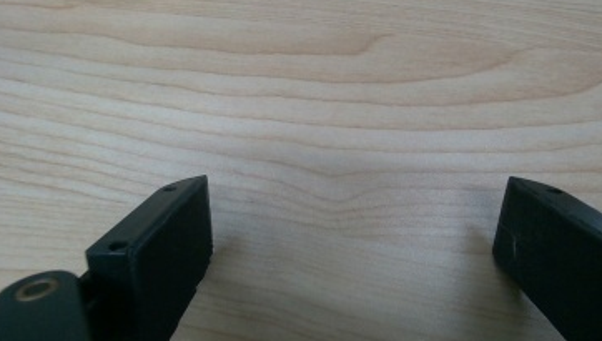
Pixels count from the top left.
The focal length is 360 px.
**Looking at this photo, is pixel x=210, y=82 farther from the camera than pixel x=285, y=223? Reply YES or NO.**
YES

**How far is pixel x=192, y=163 from where the picture was taken?**
approximately 120 mm

**Estimate the distance from the camera to pixel x=128, y=97.**
approximately 136 mm

**Estimate depth: pixel x=411, y=84.**
approximately 131 mm

